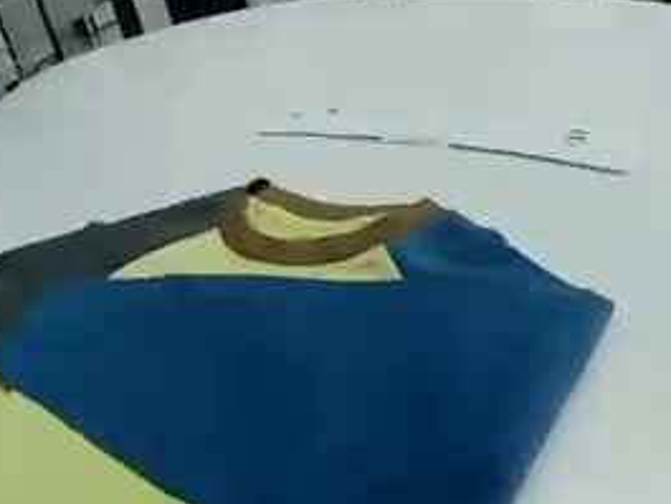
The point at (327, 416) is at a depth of 19 cm.
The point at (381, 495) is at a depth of 16 cm.
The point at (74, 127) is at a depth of 69 cm.
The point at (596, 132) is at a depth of 34 cm.
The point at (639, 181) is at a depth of 28 cm.
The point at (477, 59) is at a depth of 50 cm.
